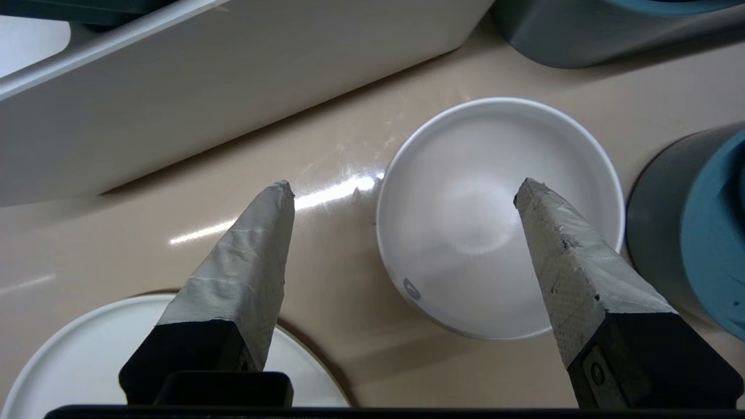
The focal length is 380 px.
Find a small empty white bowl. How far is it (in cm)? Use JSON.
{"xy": [495, 216], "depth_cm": 24.0}
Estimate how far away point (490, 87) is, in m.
0.237
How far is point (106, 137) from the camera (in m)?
0.151
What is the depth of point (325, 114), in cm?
24.1
